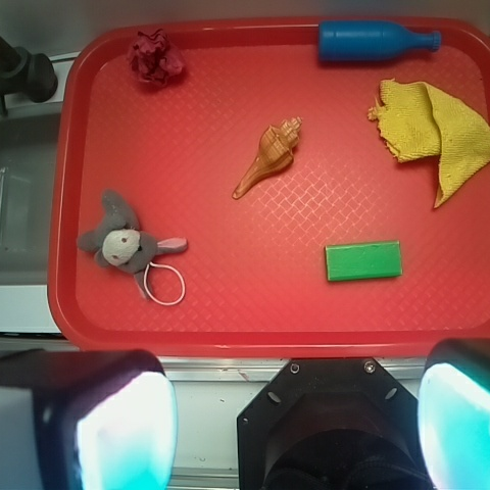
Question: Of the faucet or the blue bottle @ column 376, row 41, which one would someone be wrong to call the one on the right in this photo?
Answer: The faucet

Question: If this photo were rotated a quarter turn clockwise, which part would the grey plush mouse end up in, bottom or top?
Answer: Top

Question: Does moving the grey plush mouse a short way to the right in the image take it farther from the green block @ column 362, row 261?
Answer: No

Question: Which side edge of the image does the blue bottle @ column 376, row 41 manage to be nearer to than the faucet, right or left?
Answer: Right

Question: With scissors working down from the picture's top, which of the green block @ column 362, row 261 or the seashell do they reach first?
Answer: The seashell

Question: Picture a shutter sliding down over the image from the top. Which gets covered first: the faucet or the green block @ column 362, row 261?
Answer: The faucet

